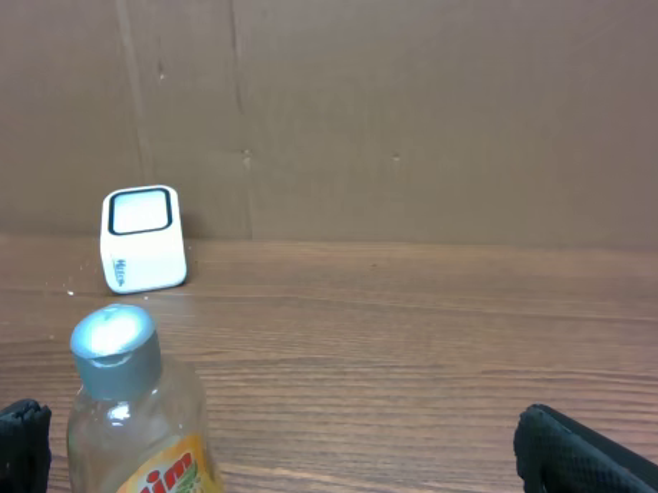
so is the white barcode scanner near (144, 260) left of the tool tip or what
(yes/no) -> yes
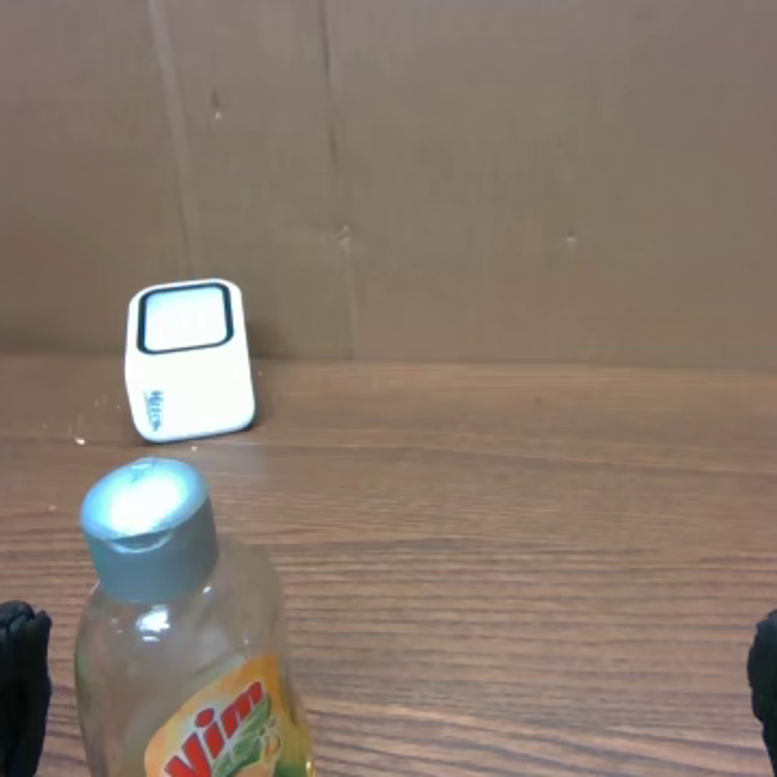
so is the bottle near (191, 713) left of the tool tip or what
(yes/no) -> yes
